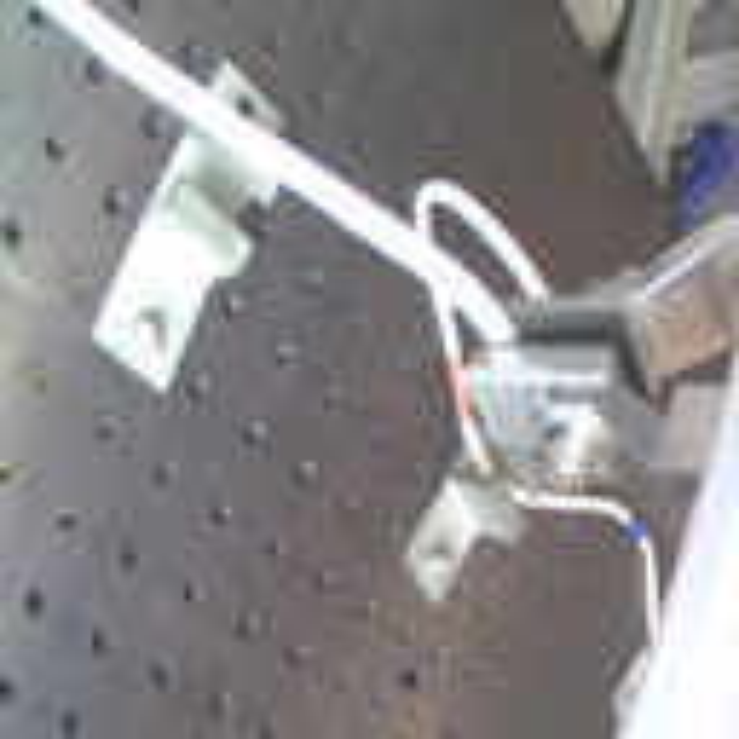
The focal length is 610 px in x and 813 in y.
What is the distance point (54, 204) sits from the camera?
0.174m

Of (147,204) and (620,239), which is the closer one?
(147,204)

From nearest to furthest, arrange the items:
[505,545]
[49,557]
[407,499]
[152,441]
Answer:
[49,557] → [152,441] → [407,499] → [505,545]

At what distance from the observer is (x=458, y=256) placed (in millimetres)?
278

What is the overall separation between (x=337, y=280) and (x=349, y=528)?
0.248 feet

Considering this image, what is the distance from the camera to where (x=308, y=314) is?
0.231m

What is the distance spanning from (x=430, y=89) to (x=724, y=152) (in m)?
0.275

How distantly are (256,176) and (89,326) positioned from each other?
65mm

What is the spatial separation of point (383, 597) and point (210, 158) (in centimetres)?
15.3

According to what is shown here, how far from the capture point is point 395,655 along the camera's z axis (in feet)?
0.853

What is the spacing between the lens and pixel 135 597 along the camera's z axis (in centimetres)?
19.2

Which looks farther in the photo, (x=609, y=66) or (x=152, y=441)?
(x=609, y=66)

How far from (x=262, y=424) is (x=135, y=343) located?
0.054 m

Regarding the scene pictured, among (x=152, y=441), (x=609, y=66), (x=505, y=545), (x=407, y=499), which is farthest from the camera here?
(x=609, y=66)

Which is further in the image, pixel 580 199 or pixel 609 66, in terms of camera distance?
pixel 609 66

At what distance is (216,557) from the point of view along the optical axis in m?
0.210

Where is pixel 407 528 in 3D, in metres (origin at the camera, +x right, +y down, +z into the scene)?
(0.019, 0.053, 0.262)

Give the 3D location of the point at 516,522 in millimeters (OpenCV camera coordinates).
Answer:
(69, 52, 265)

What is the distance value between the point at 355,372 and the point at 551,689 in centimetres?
20.5

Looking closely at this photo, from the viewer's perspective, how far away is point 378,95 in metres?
0.249

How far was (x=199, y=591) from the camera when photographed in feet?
0.672

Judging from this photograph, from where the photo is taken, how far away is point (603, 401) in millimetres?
108

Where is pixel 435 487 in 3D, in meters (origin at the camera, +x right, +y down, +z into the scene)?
(0.032, 0.041, 0.272)
